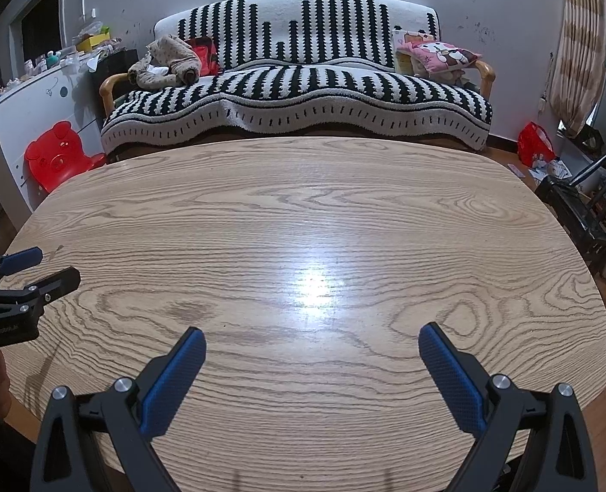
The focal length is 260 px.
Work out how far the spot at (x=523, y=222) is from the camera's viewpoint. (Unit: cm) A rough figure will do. The spot at (x=523, y=222) sits about 31 cm away.
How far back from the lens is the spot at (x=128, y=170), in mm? Roughly 447 mm.
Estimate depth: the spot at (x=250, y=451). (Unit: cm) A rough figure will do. Maybe 14 cm.
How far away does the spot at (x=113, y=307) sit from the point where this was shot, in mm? Roughly 230 mm.
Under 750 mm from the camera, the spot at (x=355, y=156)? Yep
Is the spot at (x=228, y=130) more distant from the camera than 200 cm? Nope
